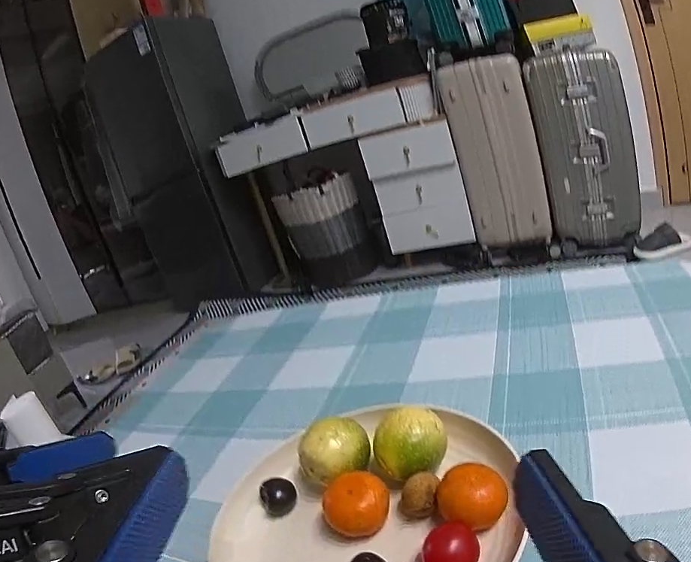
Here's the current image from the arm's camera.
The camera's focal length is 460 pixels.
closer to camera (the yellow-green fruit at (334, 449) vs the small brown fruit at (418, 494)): The small brown fruit.
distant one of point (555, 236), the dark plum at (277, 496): Point (555, 236).
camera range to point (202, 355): 61.5 centimeters.
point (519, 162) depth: 168.2 centimeters.
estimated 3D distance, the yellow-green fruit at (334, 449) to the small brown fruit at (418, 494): 6.6 centimeters.
